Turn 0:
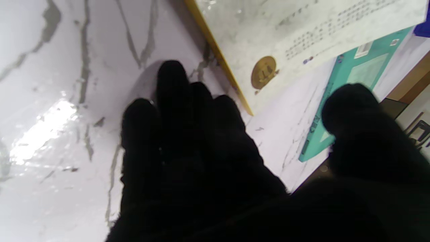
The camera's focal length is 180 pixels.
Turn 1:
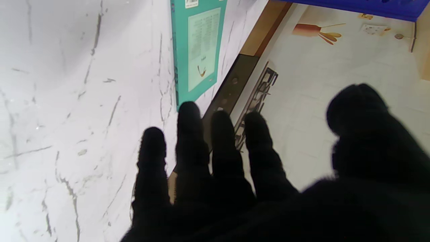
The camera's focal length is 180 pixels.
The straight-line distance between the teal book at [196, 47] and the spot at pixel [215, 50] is 110 mm.
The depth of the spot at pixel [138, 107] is 265 mm.
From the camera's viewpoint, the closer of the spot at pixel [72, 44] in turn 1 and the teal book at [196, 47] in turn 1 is the spot at pixel [72, 44] in turn 1.
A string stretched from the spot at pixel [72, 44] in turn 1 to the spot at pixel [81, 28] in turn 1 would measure 16 mm.
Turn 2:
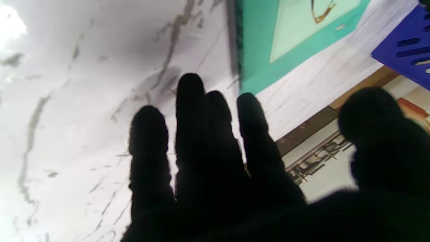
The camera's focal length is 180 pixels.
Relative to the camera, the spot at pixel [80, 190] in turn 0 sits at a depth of 101 mm.
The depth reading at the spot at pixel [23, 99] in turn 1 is 137 mm.
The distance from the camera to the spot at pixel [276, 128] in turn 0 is 205 mm.
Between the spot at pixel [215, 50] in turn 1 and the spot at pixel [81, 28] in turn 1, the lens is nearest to the spot at pixel [81, 28] in turn 1.
